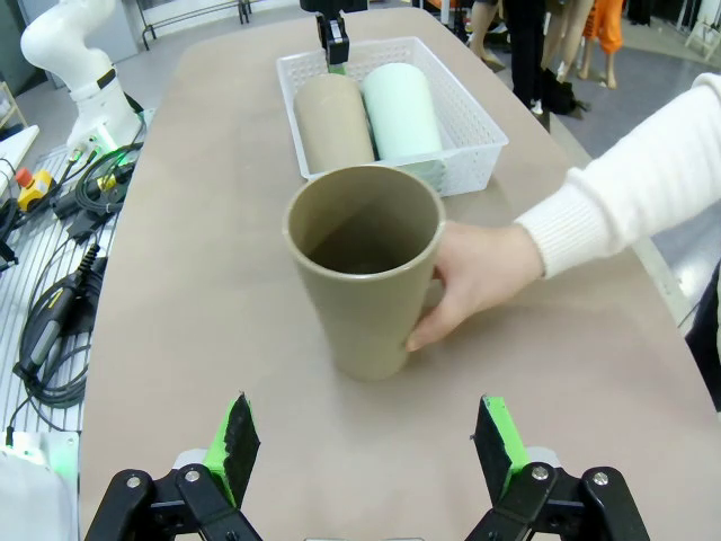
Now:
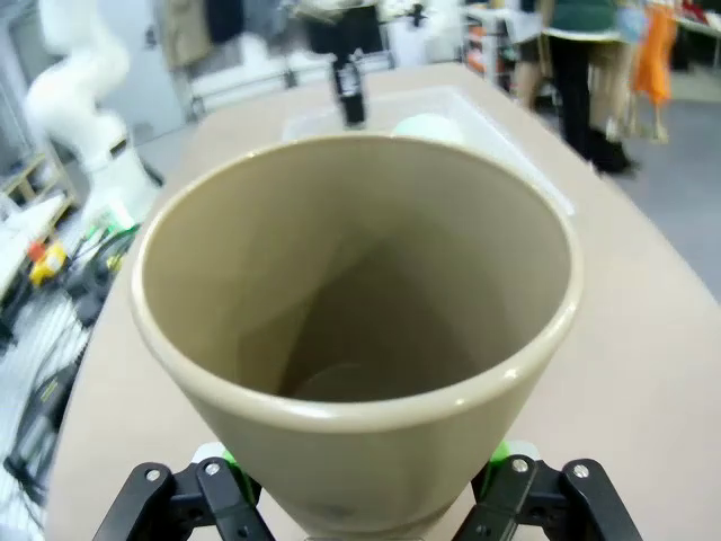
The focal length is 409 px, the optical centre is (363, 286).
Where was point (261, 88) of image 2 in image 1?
[215, 18]
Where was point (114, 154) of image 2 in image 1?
[100, 86]
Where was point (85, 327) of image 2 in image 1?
[79, 242]
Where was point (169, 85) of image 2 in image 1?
[123, 14]
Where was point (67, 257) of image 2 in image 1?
[53, 181]
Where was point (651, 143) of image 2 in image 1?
[601, 87]
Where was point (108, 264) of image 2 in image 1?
[99, 183]
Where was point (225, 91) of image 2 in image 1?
[179, 18]
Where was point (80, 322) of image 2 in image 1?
[74, 239]
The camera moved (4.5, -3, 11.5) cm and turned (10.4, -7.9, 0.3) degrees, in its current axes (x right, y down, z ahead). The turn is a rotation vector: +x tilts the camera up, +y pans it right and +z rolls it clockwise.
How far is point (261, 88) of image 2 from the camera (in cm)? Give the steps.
Same point in image 1: (215, 18)
Lens distortion: too large to triangulate
Estimated depth ≈ 367.6 cm
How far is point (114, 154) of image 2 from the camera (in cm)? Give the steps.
Same point in image 1: (100, 86)
Lens distortion: too large to triangulate
Estimated depth ≈ 67.3 cm
